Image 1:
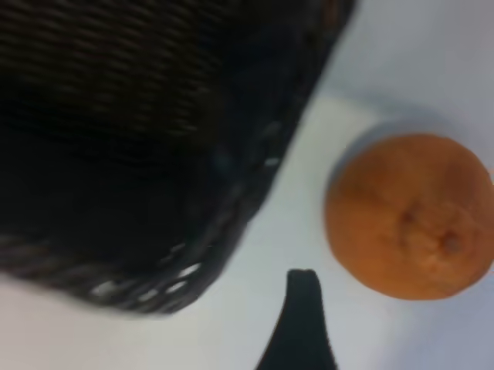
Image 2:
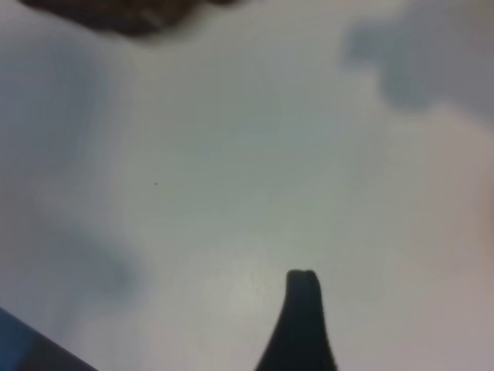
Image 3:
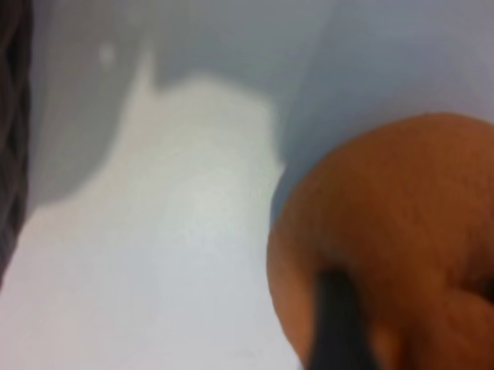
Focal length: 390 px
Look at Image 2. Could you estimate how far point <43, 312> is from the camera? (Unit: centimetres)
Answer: 33.0 centimeters
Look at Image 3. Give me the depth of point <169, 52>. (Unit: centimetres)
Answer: 11.4 centimeters
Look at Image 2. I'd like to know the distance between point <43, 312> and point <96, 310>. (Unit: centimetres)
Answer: 4.7 centimeters
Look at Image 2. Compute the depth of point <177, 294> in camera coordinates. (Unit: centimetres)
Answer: 31.2 centimeters
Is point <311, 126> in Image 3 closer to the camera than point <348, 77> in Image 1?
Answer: yes
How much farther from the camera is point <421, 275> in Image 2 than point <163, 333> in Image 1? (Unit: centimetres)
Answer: 5.2 centimeters
